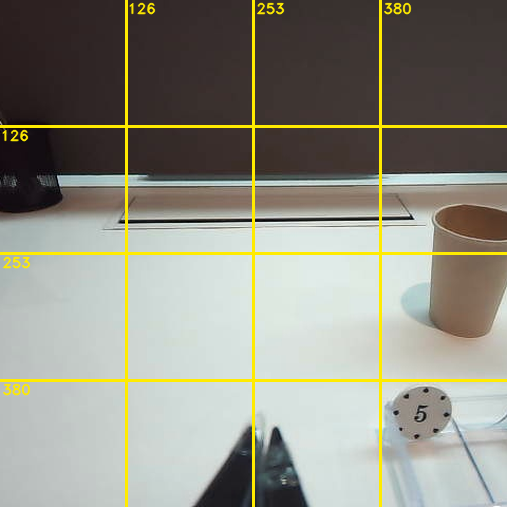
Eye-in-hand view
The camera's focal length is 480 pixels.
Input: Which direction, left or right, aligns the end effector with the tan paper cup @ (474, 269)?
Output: Right.
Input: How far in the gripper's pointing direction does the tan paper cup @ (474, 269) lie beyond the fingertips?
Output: About 0.248 m.
